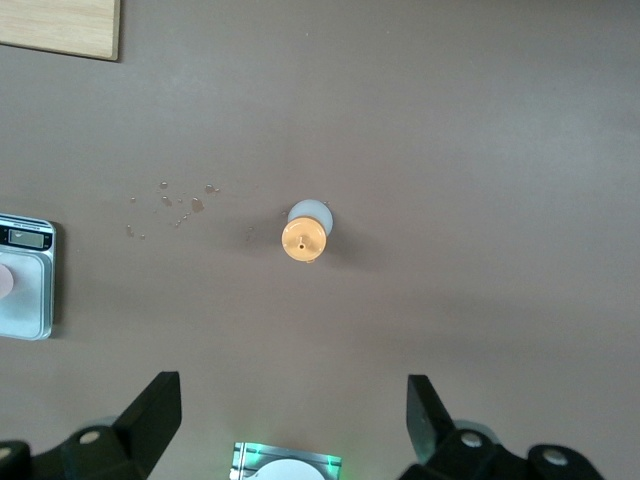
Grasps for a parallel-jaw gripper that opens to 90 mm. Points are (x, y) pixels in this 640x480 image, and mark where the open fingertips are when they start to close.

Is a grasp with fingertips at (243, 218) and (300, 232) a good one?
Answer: No

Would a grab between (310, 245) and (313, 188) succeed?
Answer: No

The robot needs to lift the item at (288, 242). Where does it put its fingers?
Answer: [[276, 228], [332, 246]]

